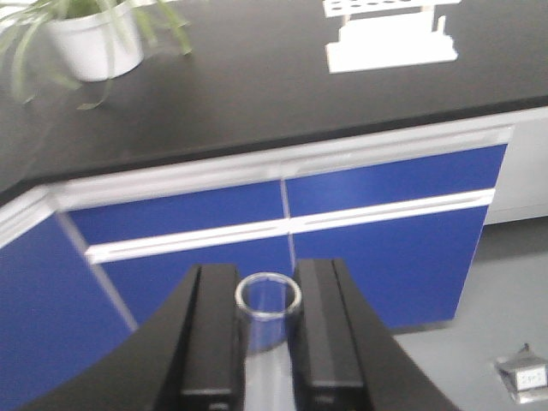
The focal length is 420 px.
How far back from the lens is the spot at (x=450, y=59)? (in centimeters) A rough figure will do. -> Around 73 cm
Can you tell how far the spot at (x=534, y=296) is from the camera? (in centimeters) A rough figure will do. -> Around 125 cm
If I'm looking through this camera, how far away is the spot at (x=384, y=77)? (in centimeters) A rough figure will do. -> Around 72 cm
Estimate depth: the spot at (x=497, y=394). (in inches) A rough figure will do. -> Around 42 in
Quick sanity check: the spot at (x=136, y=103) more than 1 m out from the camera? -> No
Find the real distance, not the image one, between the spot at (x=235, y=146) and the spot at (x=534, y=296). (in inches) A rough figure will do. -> Around 44 in
